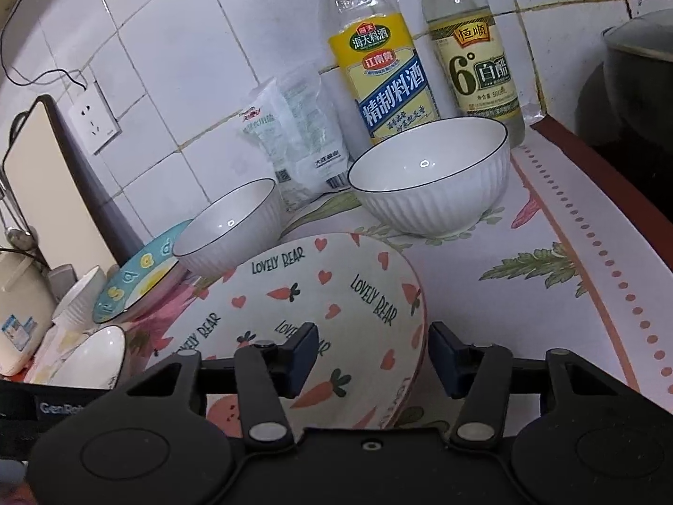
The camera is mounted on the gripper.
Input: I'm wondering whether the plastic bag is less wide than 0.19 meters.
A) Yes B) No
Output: A) Yes
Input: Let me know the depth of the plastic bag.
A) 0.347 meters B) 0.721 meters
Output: A) 0.347 meters
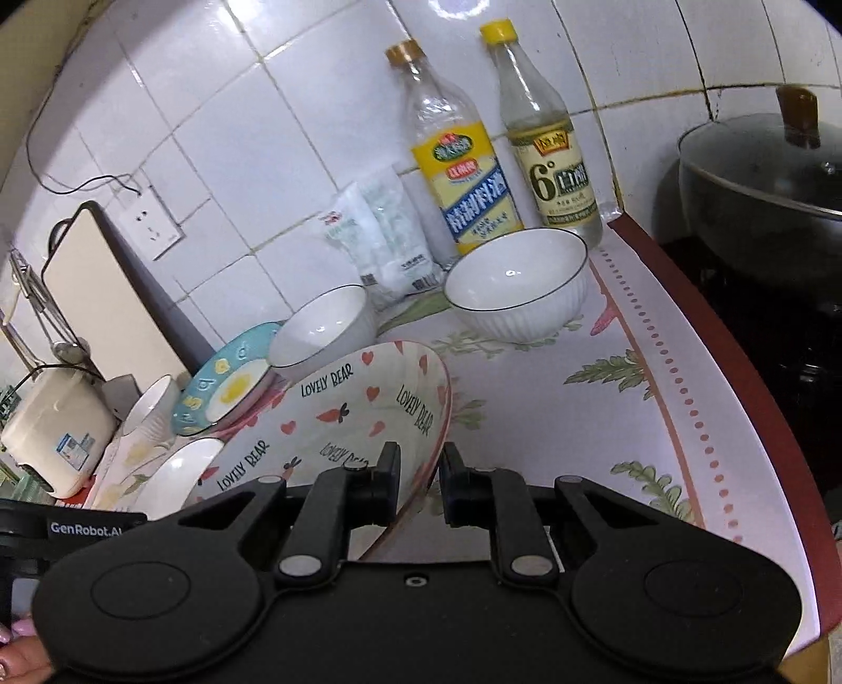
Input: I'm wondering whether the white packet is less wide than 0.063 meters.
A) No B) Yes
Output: A) No
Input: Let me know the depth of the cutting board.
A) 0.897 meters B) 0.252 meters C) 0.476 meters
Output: C) 0.476 meters
